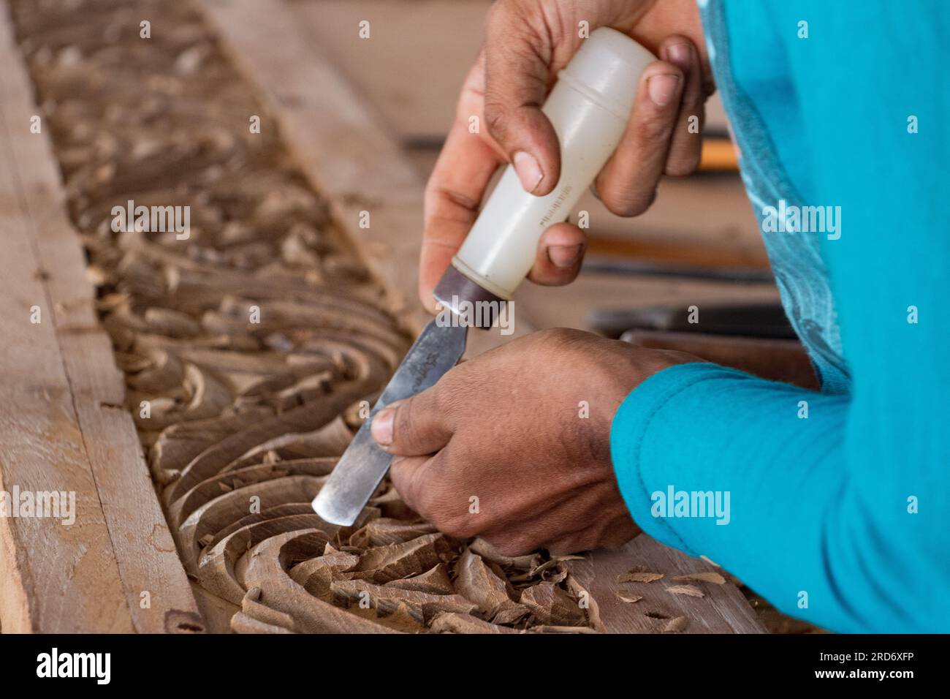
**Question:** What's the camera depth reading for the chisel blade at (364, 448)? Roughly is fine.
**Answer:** about 674 mm

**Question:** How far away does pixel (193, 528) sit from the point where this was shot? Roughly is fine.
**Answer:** about 647 mm

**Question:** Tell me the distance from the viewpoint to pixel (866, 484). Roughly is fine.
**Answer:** about 511 mm

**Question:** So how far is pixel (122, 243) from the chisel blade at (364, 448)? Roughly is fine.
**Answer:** about 281 mm

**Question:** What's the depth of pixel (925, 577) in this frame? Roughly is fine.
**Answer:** about 515 mm

